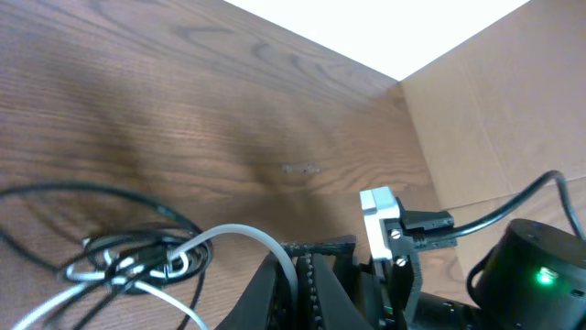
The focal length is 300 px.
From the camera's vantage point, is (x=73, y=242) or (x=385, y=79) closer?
(x=73, y=242)

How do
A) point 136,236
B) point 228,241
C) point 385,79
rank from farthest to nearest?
point 385,79 > point 228,241 > point 136,236

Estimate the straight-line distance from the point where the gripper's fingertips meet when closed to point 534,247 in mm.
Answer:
166

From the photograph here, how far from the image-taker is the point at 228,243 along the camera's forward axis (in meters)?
0.367

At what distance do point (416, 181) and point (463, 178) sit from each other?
13.0 cm

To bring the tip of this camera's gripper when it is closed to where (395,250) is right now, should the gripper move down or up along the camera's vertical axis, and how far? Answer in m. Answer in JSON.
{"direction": "down", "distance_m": 0.020}

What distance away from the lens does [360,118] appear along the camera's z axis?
68.4 centimetres

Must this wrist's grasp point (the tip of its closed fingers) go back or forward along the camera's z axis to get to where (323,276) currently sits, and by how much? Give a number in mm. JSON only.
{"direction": "back", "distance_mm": 19}

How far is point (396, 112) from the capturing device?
0.832 m

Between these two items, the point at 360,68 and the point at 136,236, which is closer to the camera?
the point at 136,236

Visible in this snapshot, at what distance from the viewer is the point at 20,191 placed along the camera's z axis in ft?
0.833

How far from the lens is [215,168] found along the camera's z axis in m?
0.390

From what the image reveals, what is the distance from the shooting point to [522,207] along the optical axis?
0.682 m

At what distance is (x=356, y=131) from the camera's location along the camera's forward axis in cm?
65.3

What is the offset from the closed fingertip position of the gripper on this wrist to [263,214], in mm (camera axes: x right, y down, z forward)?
(-43, 34, 321)

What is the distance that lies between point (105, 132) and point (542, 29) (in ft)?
2.867

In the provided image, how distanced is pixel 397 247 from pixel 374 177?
1.534ft

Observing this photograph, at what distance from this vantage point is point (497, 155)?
719mm

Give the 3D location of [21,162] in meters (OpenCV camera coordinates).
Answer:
(-0.242, -0.002, 0.261)

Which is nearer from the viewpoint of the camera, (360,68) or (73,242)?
(73,242)

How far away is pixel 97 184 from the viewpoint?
29.4 cm

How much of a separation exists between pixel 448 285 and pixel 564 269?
2.014 feet

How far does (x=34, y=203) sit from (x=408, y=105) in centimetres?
87.9

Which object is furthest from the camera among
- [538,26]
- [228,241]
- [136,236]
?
[538,26]

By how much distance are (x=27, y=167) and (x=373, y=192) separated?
0.984 ft

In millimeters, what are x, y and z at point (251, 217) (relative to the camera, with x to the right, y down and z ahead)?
(-59, 70, 400)

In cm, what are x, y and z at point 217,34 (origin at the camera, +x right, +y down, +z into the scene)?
(-12.4, -20.9, 47.3)
